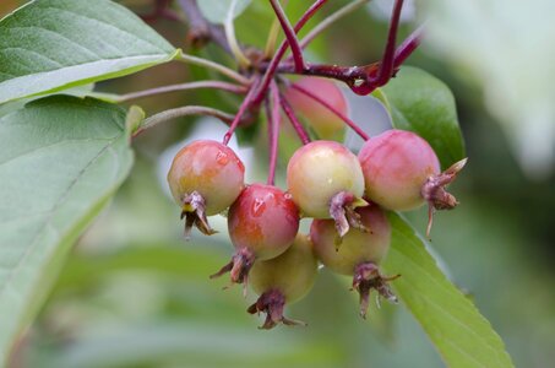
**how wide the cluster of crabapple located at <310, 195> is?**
About 4.7 centimeters.

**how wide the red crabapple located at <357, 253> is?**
About 1.2 centimeters.

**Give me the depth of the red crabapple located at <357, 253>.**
About 21.3 centimeters.

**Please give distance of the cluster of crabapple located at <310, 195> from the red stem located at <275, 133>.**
About 2.5 centimeters.

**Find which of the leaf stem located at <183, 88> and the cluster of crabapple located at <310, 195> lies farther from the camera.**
The leaf stem.

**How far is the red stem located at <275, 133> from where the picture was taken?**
About 22.7 centimeters.

